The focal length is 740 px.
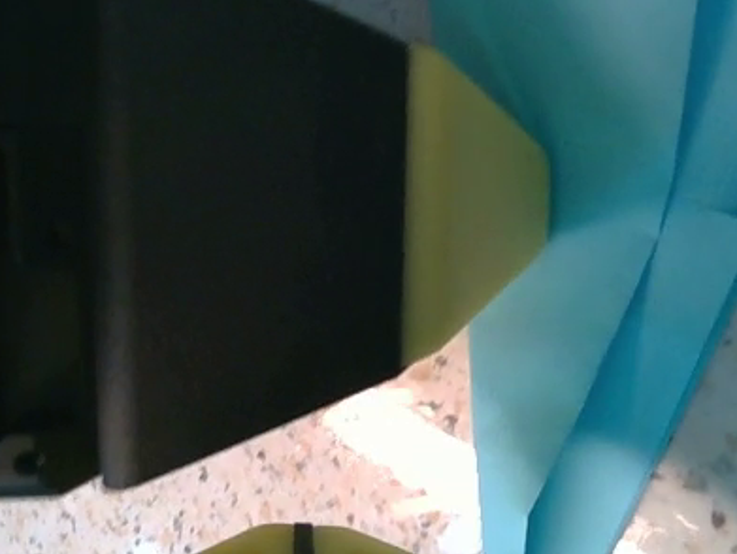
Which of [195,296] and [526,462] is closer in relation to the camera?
[195,296]

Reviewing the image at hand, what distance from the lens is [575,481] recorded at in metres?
0.118

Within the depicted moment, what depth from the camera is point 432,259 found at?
0.082 meters

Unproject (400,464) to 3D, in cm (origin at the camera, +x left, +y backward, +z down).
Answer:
(-0.6, -13.6, 3.4)

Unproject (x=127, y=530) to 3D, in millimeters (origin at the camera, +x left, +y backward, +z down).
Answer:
(63, -185, 66)

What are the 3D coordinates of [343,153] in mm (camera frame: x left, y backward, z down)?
(3, -78, -13)

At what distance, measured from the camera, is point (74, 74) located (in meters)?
0.076

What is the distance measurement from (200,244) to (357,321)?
19 mm

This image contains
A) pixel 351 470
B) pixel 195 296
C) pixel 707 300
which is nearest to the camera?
pixel 195 296

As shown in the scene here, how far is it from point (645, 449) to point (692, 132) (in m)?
0.046

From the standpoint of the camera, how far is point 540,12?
0.114m

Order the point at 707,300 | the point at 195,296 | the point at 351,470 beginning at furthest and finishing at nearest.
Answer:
the point at 351,470
the point at 707,300
the point at 195,296

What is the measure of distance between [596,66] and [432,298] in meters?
0.050

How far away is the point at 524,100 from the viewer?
117 mm

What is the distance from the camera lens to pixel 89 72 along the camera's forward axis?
7.2cm

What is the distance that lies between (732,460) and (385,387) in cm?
5.6

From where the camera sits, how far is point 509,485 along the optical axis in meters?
0.125

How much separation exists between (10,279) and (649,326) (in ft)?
0.284

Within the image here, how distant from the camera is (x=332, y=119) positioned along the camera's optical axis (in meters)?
0.077

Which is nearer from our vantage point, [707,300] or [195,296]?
[195,296]

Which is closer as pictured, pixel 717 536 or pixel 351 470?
pixel 717 536

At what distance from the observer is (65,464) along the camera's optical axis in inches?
3.18

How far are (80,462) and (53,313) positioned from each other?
0.057 feet
